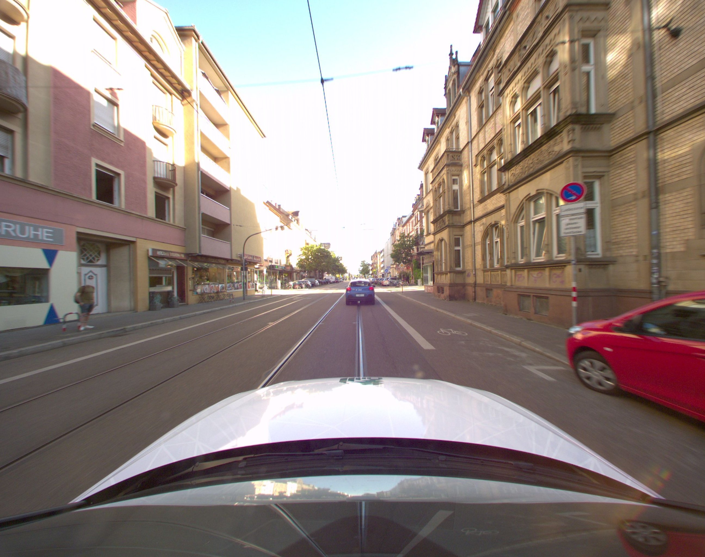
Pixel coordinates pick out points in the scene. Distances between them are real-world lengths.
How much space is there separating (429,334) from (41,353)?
1008 cm

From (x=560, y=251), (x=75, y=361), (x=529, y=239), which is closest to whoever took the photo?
(x=75, y=361)

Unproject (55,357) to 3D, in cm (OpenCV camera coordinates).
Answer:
(-689, 182, 602)

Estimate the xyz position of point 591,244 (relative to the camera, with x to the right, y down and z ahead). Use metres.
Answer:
(6.38, -0.86, 7.19)

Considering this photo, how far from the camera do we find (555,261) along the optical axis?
742 centimetres

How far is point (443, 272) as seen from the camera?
1735 cm

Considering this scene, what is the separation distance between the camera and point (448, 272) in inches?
646

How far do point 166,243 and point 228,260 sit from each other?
272 inches

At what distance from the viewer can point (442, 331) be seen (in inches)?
295

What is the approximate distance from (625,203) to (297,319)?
1024cm

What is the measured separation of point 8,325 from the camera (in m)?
8.37

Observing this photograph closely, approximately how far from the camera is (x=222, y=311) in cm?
1453

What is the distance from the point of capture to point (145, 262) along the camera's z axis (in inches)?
543

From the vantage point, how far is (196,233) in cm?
1707

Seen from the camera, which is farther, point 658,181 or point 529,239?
point 529,239

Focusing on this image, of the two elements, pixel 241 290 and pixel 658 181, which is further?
pixel 241 290

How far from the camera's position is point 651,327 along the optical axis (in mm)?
3125

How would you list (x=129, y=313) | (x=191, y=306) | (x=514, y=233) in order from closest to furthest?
(x=514, y=233), (x=129, y=313), (x=191, y=306)

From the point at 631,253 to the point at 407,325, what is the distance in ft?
19.1

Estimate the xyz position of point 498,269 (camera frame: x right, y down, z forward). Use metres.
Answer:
(6.79, -0.36, 12.73)

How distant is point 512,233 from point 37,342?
48.9 feet

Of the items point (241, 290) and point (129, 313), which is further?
point (241, 290)

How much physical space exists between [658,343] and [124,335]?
40.9ft
